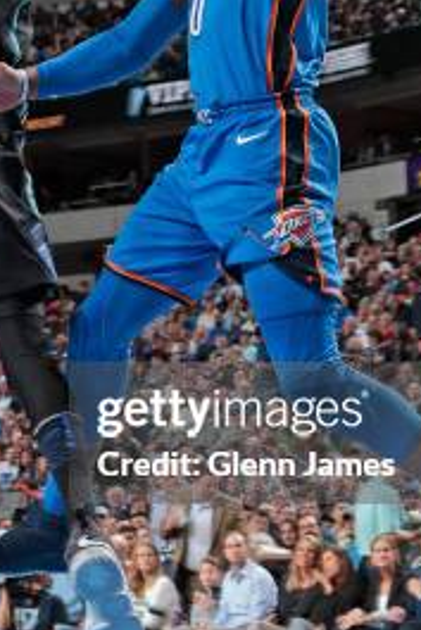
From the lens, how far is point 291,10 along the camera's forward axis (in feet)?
16.8

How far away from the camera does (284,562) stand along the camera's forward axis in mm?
13026

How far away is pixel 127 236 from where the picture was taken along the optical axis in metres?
5.19

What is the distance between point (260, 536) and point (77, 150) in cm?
2697

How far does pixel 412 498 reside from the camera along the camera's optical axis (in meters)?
11.7

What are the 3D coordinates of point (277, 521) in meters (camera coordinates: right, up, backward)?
(0.46, -1.42, -13.04)

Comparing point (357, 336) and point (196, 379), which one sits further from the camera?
point (357, 336)

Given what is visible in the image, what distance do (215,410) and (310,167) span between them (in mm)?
6473

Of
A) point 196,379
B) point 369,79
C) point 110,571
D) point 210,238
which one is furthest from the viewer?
point 369,79

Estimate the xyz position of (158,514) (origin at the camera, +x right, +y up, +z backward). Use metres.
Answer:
(-0.36, -1.36, -12.96)

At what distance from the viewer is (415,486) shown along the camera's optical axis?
11277 mm

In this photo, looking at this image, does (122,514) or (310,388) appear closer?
(310,388)

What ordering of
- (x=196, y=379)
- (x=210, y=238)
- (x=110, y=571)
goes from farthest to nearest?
(x=196, y=379), (x=210, y=238), (x=110, y=571)

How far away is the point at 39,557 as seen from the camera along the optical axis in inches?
178

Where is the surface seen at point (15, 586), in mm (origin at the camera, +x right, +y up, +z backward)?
(-1513, -2098, -14704)

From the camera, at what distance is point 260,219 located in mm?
5009

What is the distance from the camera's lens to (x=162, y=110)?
3385cm

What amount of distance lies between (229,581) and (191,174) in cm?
818

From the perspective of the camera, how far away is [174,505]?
42.3 feet

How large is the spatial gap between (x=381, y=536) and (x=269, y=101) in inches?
291

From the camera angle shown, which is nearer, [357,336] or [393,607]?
[393,607]

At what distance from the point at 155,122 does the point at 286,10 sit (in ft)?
98.9

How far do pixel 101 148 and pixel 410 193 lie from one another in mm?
10060
